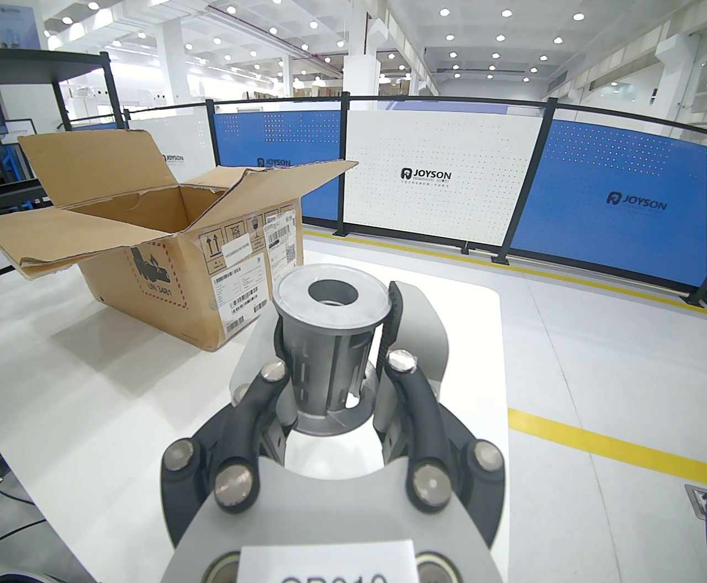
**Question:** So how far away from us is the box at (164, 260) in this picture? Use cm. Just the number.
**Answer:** 29.9

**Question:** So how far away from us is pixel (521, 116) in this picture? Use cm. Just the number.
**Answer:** 192.6

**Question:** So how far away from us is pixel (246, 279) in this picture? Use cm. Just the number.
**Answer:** 37.2

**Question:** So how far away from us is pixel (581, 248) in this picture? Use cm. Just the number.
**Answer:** 212.6

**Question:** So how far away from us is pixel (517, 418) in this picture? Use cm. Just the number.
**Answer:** 95.4

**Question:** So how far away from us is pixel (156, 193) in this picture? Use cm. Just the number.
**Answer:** 51.5

